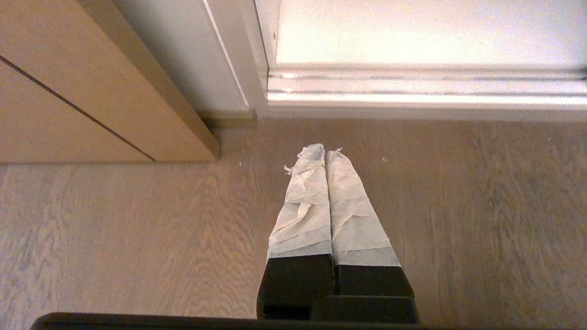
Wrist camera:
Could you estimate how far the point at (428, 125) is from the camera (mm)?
Looks like 771 millimeters.
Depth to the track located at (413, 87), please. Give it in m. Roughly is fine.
Maybe 0.73 meters.
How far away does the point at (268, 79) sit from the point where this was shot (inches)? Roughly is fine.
29 inches, roughly.
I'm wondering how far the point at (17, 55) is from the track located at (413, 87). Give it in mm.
It comes to 737 millimeters.
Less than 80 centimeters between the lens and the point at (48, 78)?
yes
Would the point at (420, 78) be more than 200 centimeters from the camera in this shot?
no
